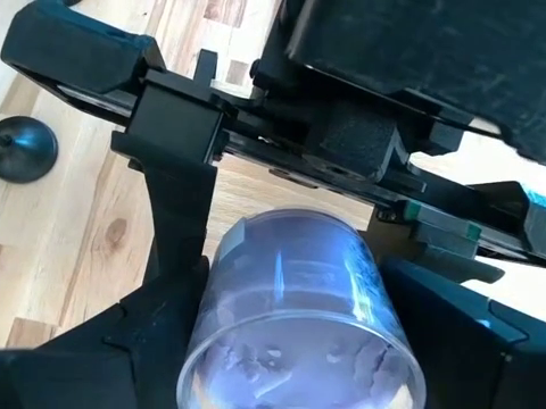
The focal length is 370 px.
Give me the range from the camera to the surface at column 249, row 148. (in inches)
approximately 4.7 inches
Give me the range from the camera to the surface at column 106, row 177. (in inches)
approximately 14.7 inches
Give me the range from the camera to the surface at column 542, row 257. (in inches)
approximately 4.6 inches
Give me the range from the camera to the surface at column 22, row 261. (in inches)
approximately 13.7 inches
